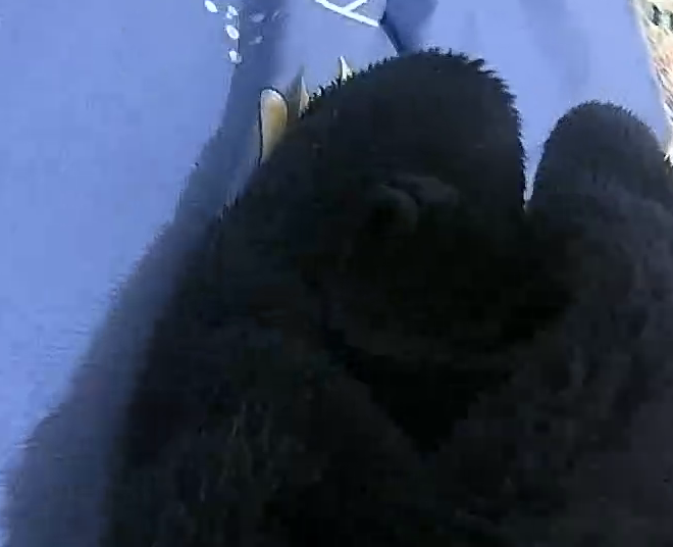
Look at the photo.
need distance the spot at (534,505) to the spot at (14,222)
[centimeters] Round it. Somewhere around 11 centimetres.
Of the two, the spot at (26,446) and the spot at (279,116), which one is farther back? The more distant is the spot at (279,116).
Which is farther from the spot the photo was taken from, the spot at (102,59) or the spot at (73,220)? The spot at (102,59) is farther.
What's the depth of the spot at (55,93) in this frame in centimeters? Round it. Looks like 14 centimetres.
